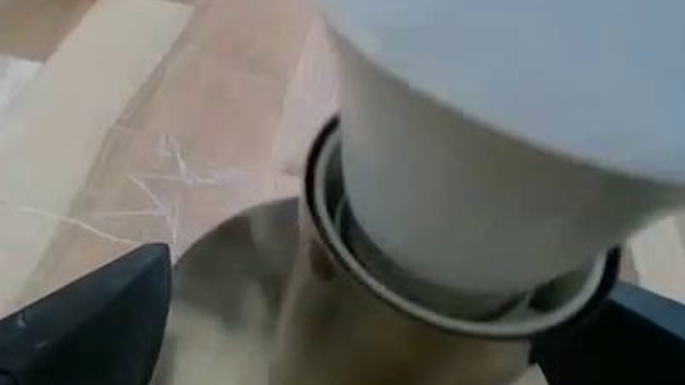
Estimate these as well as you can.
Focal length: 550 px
range to the point at (72,256) (centimetres): 14
estimated depth of the point at (452,355) (centimetres): 8
lens-to-point at (270,70) distance (centimetres): 20
camera depth of the point at (278,128) (centimetres): 18
closer one (the point at (287,63), the point at (593,309)): point at (593,309)
the point at (207,118) depth (centimetres): 18
